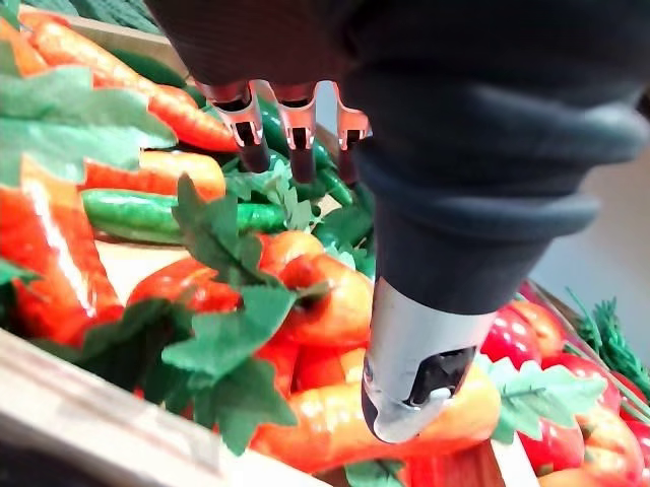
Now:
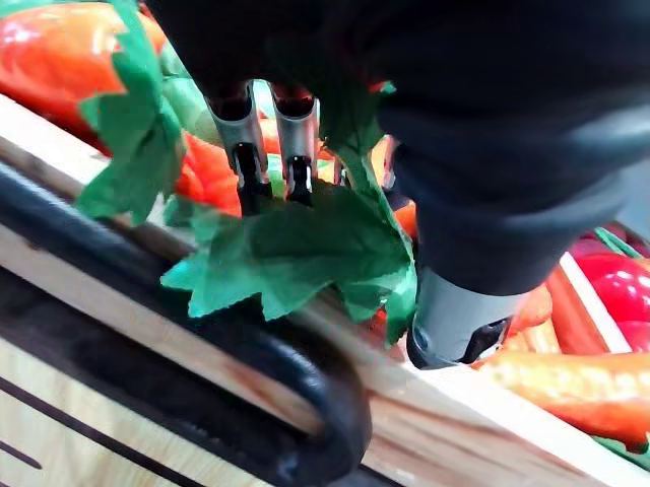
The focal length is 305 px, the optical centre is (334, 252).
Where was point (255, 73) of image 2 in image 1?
on the gripper
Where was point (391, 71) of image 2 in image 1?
on the gripper
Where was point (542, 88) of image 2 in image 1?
on the gripper
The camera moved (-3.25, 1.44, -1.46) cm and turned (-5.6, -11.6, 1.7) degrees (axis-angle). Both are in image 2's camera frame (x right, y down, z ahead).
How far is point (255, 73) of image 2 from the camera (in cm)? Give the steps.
Same point in image 1: it moves with the camera, so can't triangulate
Estimated depth: about 6.2 cm
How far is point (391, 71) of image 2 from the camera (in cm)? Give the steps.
Same point in image 1: it moves with the camera, so can't triangulate
Estimated depth: about 4.2 cm
